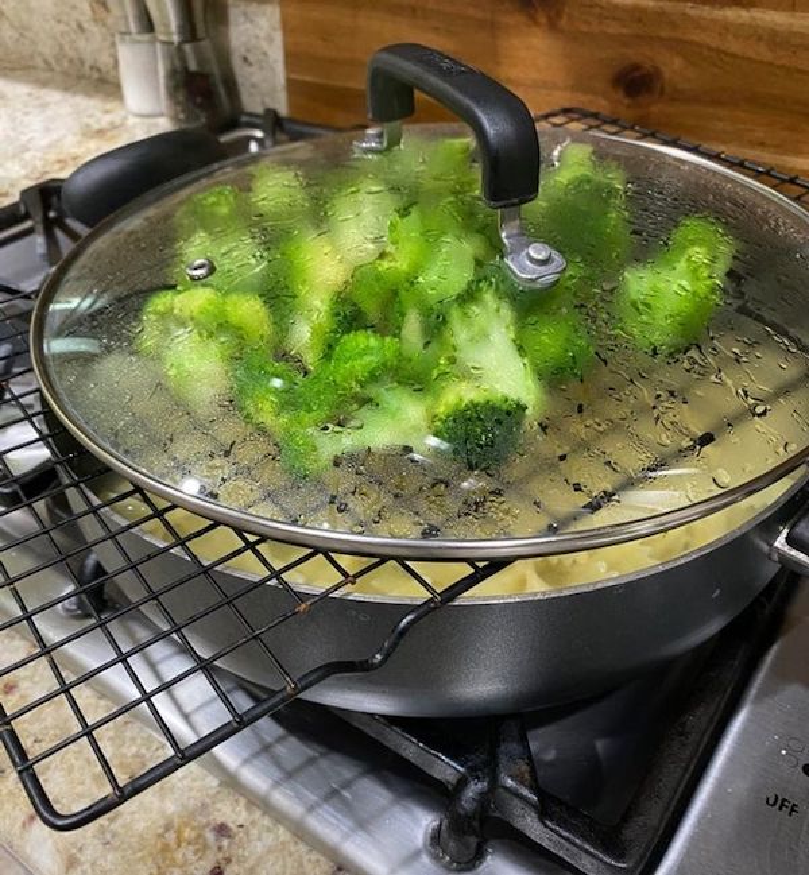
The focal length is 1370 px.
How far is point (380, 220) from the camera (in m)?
0.532
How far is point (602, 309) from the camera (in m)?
0.484
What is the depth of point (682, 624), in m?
0.460
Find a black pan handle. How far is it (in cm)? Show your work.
Pixel: (490, 132)
Edges: (395, 46), (565, 264)
Size in the image = sqrt((565 - 395)^2 + (264 - 46)^2) = 276 px
Physical size ≈ 9.5 cm
Distance from the camera = focal length * physical size / size in the image = 1370 * 9.5 / 276 = 47.2 cm
